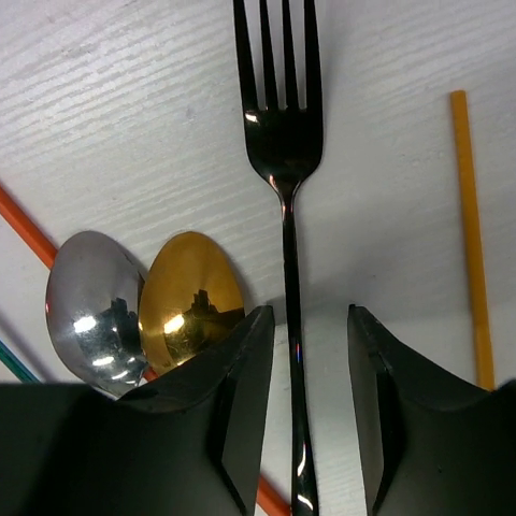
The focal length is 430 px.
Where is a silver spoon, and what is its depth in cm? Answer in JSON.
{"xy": [94, 289], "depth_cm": 13.6}
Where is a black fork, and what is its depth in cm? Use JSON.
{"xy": [283, 137], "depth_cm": 12.7}
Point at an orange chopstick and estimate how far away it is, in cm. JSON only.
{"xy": [13, 214], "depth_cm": 13.7}
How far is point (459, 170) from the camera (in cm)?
13.1
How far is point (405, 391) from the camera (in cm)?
7.2
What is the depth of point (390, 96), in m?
0.125
